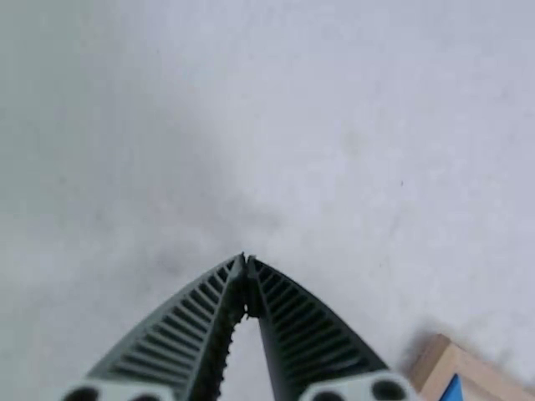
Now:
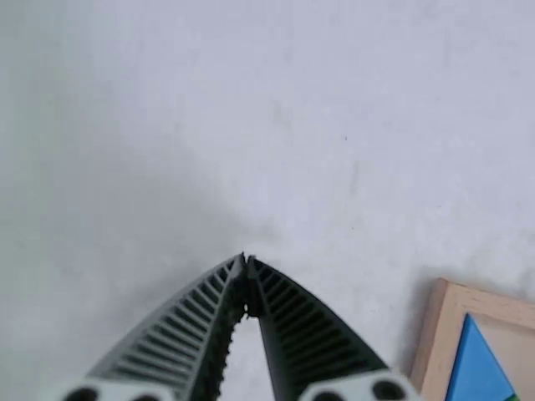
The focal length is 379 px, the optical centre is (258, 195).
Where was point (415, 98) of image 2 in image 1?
[470, 170]
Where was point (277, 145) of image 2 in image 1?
[339, 169]
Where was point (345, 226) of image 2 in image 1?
[373, 263]
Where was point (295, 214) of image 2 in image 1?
[333, 237]
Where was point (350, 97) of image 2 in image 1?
[417, 148]
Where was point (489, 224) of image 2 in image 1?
[491, 299]
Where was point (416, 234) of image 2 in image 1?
[430, 289]
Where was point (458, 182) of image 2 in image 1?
[479, 255]
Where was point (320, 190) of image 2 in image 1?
[363, 222]
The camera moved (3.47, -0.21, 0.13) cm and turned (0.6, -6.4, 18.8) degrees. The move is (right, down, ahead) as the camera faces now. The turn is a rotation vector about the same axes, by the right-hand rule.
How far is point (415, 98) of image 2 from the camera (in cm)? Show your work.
Same point in image 1: (470, 170)
Lens distortion: small
Without the rotation = (470, 170) rotated by (-0.6, 6.4, -18.8) degrees = (508, 93)
Parallax in x = 508 − 415 = 93 px
Pixels from centre = 508 − 258 = 250 px
Depth = (focal length × move right − pixels from centre × move ahead) / parallax = (379 × 3.47 − 250 × 0.13) / 93 = (1315.13 − 32.5) / 93 = 1282.63 / 93 = 13.8 cm
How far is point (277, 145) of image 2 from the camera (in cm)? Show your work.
Same point in image 1: (339, 169)
Lens distortion: small
Without the rotation = (339, 169) rotated by (-0.6, 6.4, -18.8) degrees = (371, 140)
Parallax in x = 371 − 277 = 94 px
Pixels from centre = 371 − 258 = 113 px
Depth = (focal length × move right − pixels from centre × move ahead) / parallax = (379 × 3.47 − 113 × 0.13) / 94 = (1315.13 − 14.69) / 94 = 1300.44 / 94 = 13.8 cm
